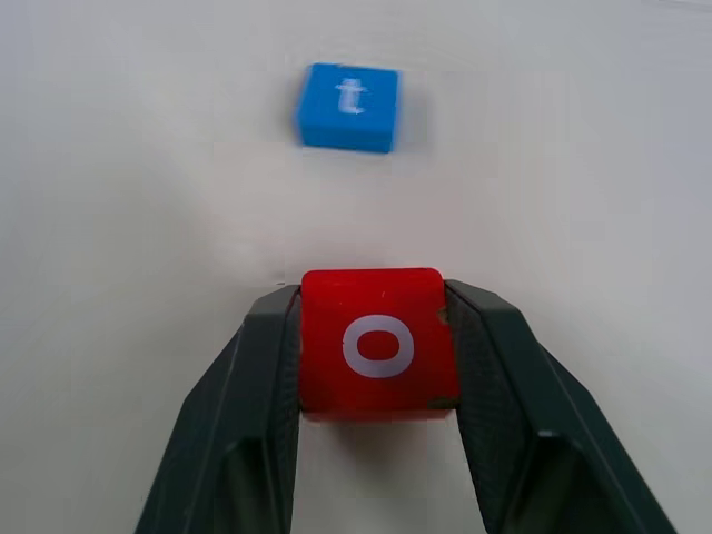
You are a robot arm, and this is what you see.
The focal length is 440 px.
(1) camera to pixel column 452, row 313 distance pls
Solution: Pixel column 452, row 313 sits about 9.3 centimetres away.
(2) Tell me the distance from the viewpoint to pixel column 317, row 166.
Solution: 14.0 centimetres.
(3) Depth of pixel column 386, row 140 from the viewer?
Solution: It's roughly 13.7 centimetres from the lens.
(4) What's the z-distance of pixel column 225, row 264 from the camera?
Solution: That's 12.0 centimetres.
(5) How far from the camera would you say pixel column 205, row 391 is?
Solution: I'd estimate 6.5 centimetres.
